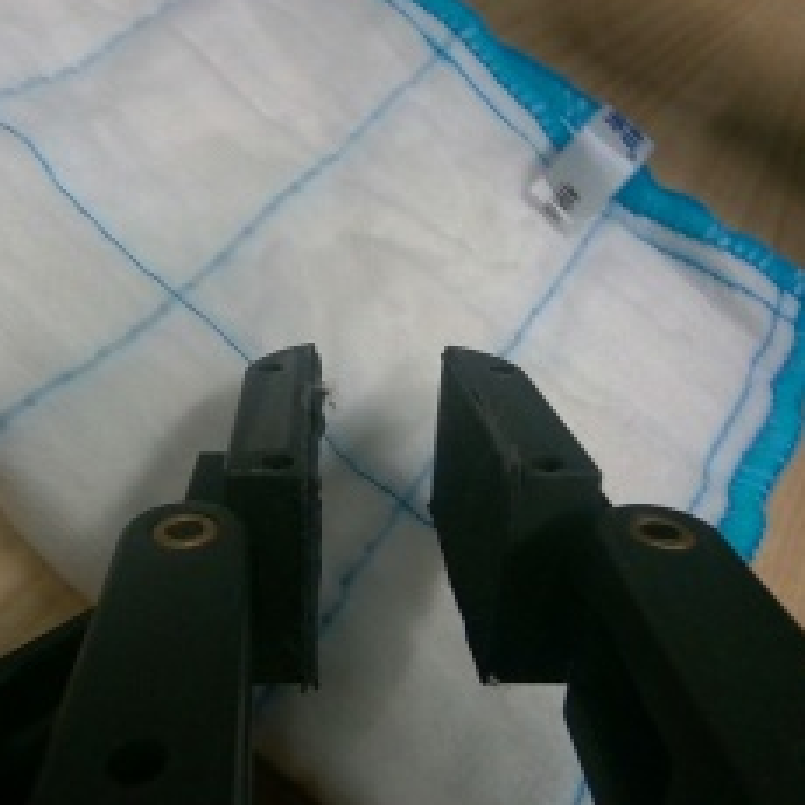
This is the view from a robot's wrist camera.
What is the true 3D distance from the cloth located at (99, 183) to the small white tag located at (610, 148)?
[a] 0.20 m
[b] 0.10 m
b
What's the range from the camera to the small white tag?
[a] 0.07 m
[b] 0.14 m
b
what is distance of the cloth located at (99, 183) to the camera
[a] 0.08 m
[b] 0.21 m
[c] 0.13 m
c
